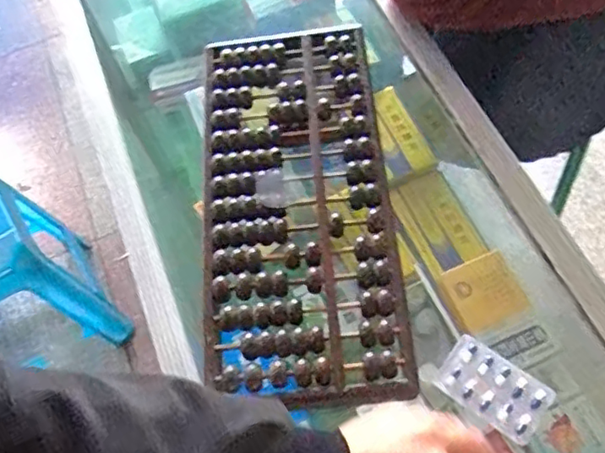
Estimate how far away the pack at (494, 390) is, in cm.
52.1
